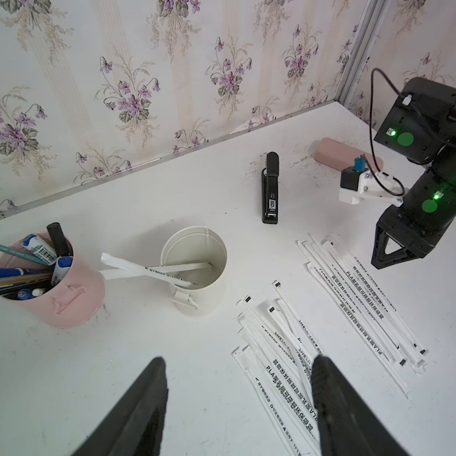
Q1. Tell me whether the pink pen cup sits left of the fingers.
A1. yep

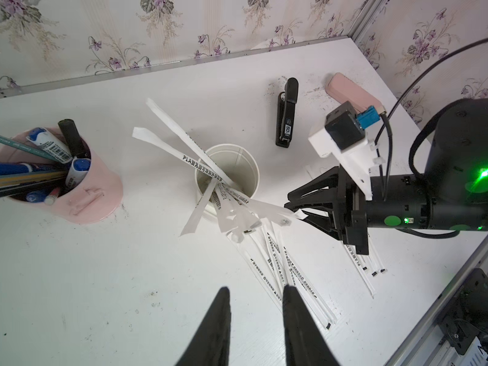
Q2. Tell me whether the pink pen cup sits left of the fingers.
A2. yep

